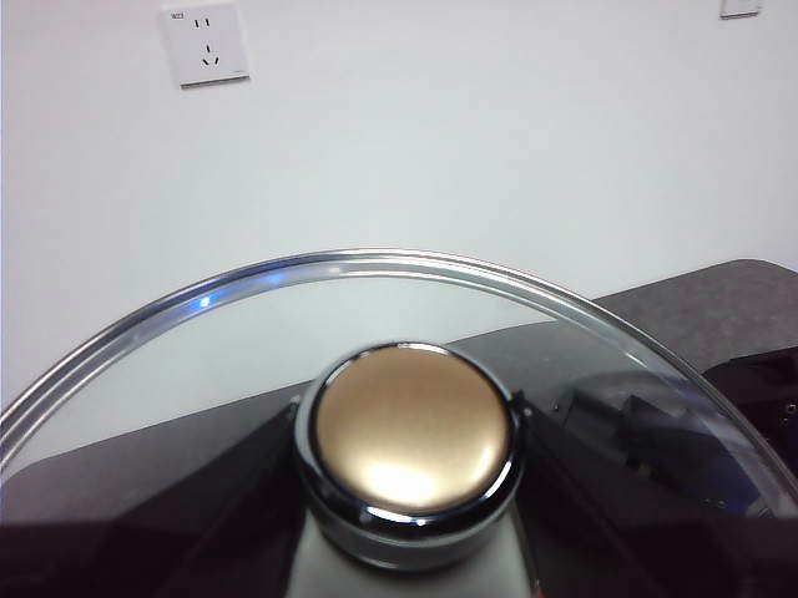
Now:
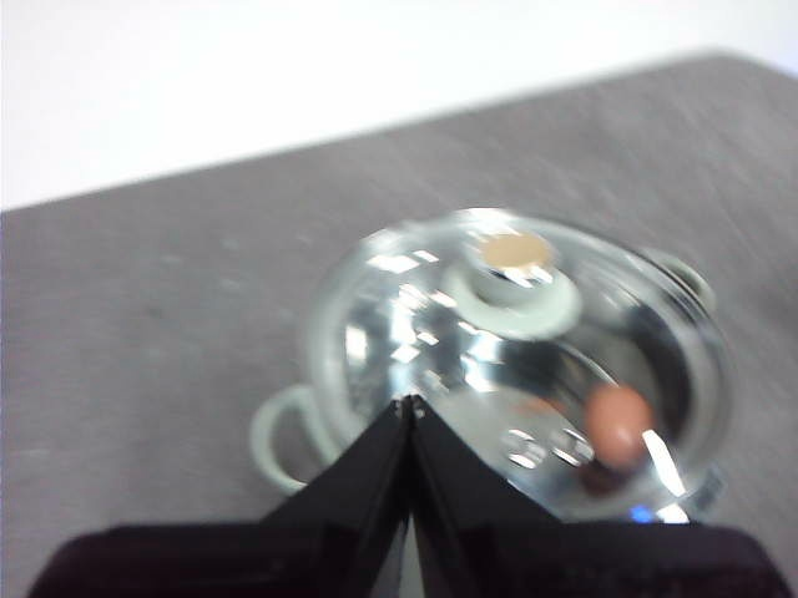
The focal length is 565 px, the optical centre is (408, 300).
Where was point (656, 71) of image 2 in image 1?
[685, 281]
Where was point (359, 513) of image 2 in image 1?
on the gripper
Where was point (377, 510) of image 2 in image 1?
on the gripper
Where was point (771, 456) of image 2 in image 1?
out of view
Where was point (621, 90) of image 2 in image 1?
[655, 300]
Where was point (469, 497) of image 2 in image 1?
on the gripper
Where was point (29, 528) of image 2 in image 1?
out of view
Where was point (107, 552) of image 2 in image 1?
on the gripper
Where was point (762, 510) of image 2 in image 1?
out of view
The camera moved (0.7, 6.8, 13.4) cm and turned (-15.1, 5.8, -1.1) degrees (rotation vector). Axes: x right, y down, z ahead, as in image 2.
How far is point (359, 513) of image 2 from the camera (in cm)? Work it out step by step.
Match in image 1: it moves with the camera, so can't triangulate
Estimated depth ≈ 8.0 cm
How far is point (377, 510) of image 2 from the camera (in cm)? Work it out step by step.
Match in image 1: it moves with the camera, so can't triangulate
Estimated depth ≈ 8.3 cm
